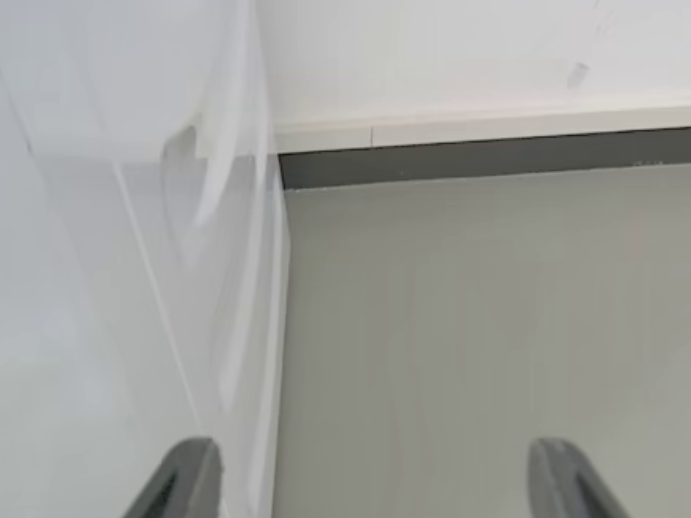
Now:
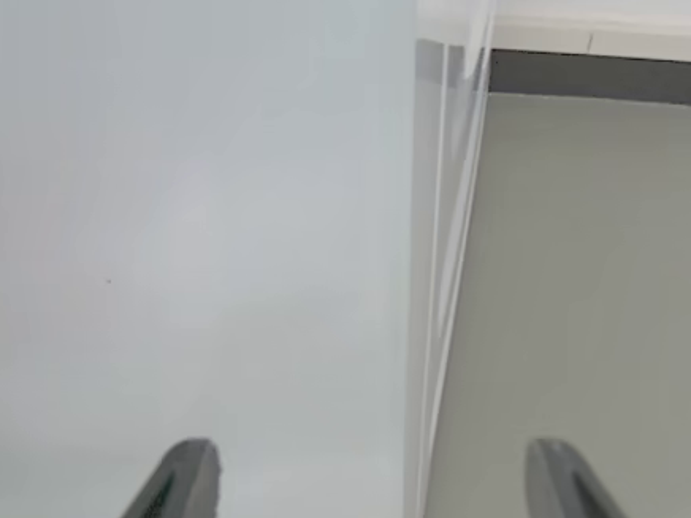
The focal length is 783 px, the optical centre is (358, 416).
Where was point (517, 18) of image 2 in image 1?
[302, 124]
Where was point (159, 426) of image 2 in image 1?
out of view
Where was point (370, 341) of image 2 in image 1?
[117, 423]
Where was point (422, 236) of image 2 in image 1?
[135, 337]
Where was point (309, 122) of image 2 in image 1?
[8, 271]
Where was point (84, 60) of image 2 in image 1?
out of view
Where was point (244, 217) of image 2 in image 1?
out of view
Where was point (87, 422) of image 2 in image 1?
out of view
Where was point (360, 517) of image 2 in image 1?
out of view
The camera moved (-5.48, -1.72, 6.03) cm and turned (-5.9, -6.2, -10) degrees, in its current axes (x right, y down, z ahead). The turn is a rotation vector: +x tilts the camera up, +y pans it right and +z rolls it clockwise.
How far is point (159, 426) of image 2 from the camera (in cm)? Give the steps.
In image 1: out of view, so can't triangulate
Estimated depth ≈ 28.1 cm
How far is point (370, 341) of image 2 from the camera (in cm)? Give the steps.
In image 1: (117, 423)
Lens distortion: small
Corrected for the turn = (117, 423) rotated by (5.9, 6.2, 10) degrees = (215, 309)
Parallax in x = 215 - 370 = -155 px
Pixels from centre = 215 - 358 = -143 px
Depth = (focal length × move right - pixels from centre × move ahead) / parallax = (783 × (-5.48) - (-143) × 6.03) / (-155) = (-4290.84 - (-862.29)) / (-155) = -3428.55 / (-155) = 22.1 cm
